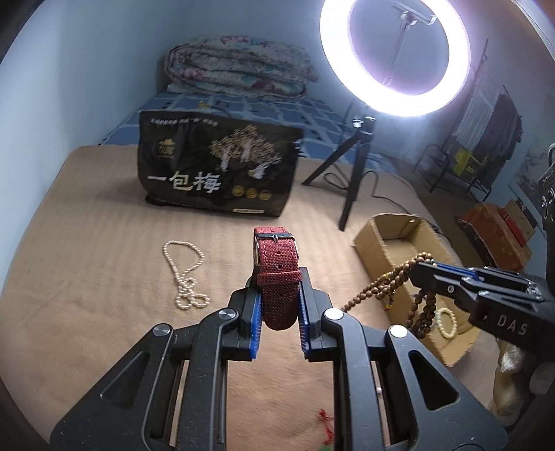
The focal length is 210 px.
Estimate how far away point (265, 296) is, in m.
0.10
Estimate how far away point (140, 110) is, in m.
0.61
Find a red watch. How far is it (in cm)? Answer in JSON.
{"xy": [276, 254], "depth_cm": 10.2}
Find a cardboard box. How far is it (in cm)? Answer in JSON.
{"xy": [390, 238], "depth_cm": 37.8}
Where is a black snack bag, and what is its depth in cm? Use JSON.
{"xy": [199, 160], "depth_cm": 27.7}
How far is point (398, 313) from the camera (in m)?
0.24
